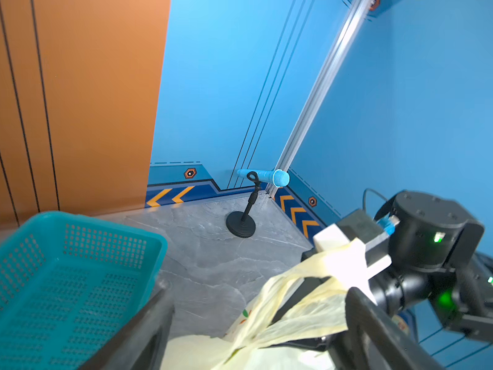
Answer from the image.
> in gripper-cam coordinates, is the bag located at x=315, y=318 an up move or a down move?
down
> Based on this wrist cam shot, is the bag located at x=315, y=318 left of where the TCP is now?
No.
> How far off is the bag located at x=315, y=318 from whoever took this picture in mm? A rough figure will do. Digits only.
149
